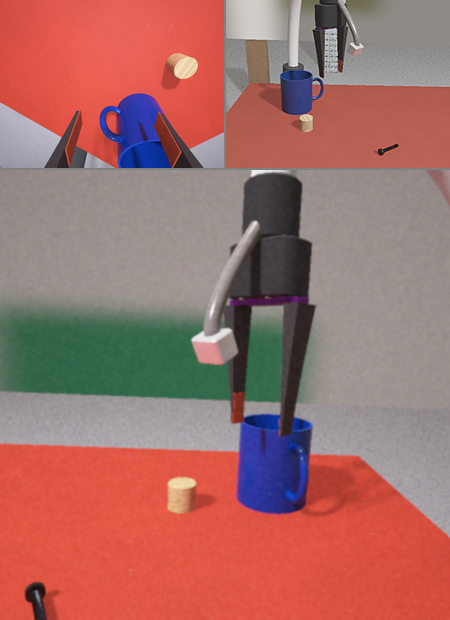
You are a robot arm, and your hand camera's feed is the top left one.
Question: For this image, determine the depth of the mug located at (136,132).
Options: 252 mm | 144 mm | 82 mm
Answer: 144 mm

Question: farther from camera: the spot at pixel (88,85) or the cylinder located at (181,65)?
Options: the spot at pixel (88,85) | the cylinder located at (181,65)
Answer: the spot at pixel (88,85)

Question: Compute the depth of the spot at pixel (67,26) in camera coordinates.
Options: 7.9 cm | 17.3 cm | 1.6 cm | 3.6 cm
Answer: 17.3 cm

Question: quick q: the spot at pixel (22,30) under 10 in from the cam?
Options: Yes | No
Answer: Yes

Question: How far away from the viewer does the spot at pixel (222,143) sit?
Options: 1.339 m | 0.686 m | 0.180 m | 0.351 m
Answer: 1.339 m

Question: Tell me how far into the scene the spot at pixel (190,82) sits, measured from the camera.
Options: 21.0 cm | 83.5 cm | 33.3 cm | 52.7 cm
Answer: 21.0 cm

